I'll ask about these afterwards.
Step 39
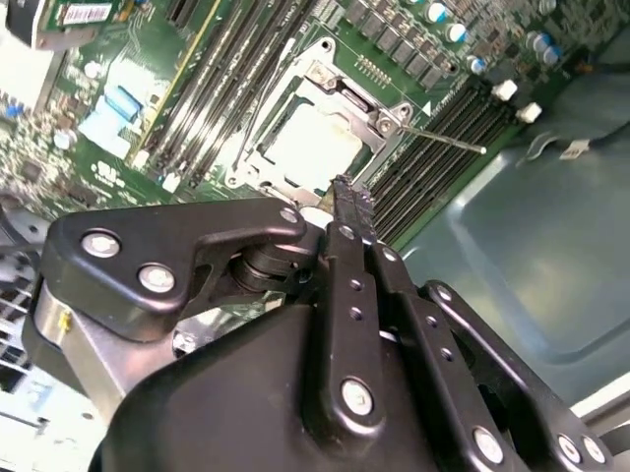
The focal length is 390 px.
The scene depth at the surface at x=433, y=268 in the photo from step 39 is two hundred thirty-one millimetres.
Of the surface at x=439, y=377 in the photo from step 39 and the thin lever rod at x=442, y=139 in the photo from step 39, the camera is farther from the thin lever rod at x=442, y=139 in the photo from step 39.
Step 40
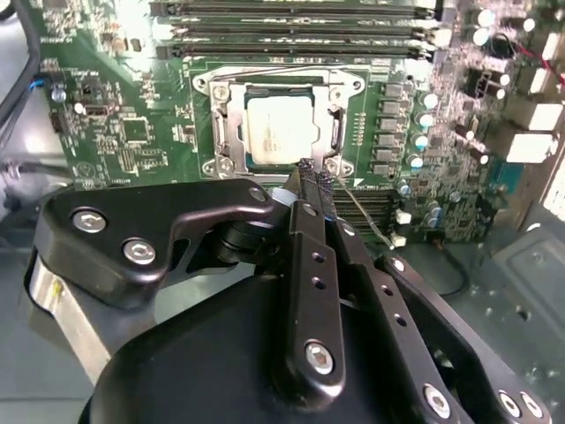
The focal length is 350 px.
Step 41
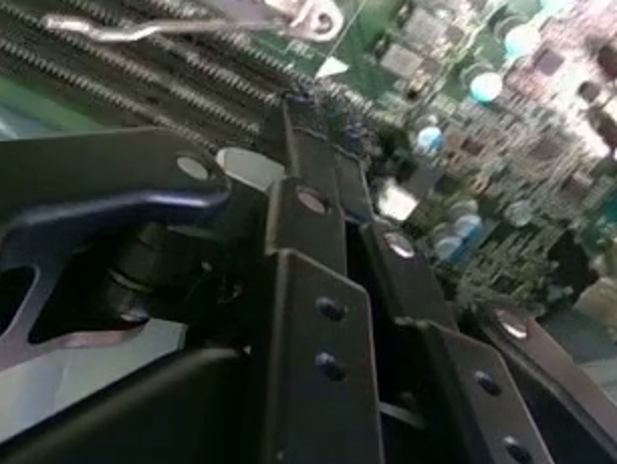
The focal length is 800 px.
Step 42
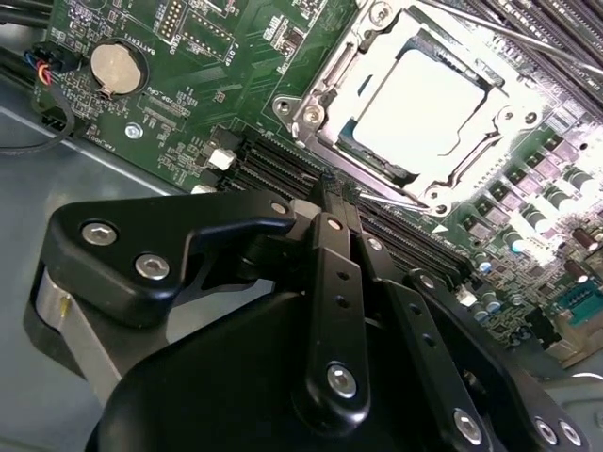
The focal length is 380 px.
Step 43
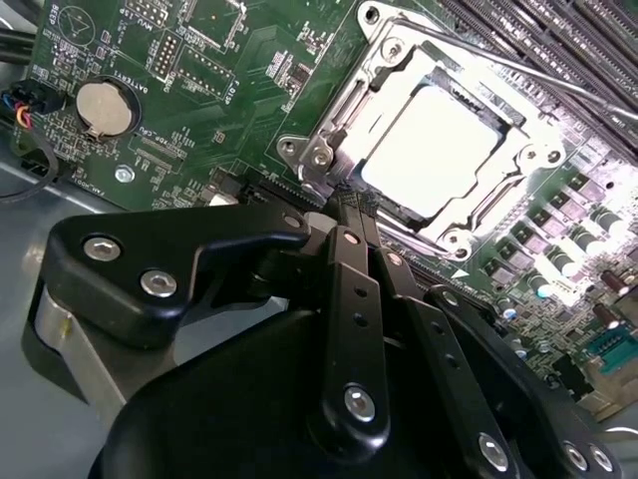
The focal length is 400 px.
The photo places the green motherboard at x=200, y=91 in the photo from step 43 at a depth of one hundred forty-eight millimetres.
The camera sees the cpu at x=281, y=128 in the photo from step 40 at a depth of two hundred fifteen millimetres.
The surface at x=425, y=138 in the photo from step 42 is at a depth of one hundred sixty-two millimetres.
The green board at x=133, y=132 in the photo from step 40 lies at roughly two hundred twenty-five millimetres from the camera.
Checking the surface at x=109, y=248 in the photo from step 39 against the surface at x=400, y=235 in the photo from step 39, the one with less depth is the surface at x=109, y=248 in the photo from step 39.
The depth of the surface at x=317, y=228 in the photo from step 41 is one hundred thirteen millimetres.
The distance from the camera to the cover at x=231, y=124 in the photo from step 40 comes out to two hundred sixteen millimetres.
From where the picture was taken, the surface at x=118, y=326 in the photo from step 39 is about sixty-seven millimetres away.
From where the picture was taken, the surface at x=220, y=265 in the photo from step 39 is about ninety-seven millimetres away.
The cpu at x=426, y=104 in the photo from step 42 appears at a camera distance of one hundred fifty-three millimetres.
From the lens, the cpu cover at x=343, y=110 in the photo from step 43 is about one hundred forty-six millimetres away.
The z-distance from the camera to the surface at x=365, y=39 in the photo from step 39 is two hundred millimetres.
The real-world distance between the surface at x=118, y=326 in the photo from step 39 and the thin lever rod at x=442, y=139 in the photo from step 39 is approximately two hundred one millimetres.
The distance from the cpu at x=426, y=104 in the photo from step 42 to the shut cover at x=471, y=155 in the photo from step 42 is thirty-five millimetres.
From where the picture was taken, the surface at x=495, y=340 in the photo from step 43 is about one hundred five millimetres away.
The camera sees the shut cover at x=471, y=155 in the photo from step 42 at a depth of one hundred sixty-eight millimetres.
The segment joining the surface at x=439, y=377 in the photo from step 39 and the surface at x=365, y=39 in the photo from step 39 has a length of one hundred seventy-nine millimetres.
